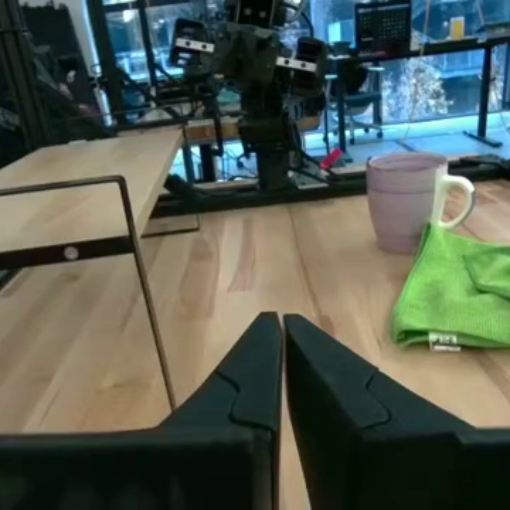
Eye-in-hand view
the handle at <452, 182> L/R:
right
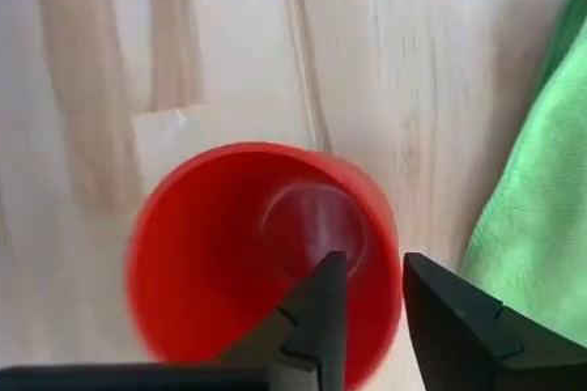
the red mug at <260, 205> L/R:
left
